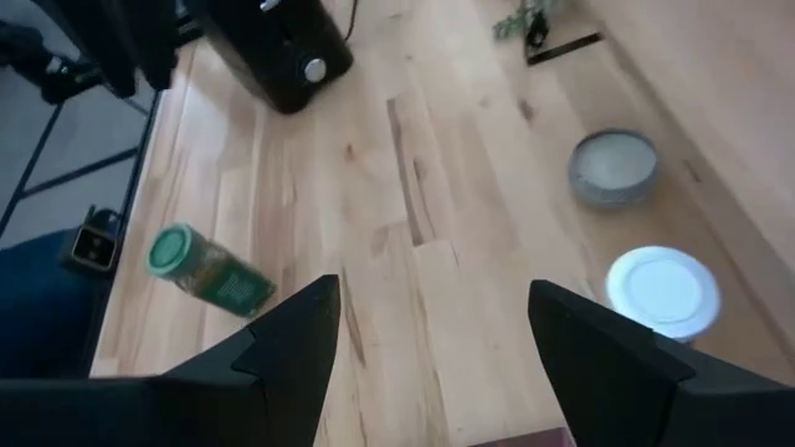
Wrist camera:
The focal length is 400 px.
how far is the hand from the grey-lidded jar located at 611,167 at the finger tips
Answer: 25.0 cm
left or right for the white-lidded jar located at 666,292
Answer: Right
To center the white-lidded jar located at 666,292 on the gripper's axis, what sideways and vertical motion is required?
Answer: Right by 11.0 cm; down by 3.6 cm
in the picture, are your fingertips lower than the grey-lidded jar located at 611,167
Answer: Yes
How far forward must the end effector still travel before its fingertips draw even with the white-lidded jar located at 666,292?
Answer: 6.3 cm
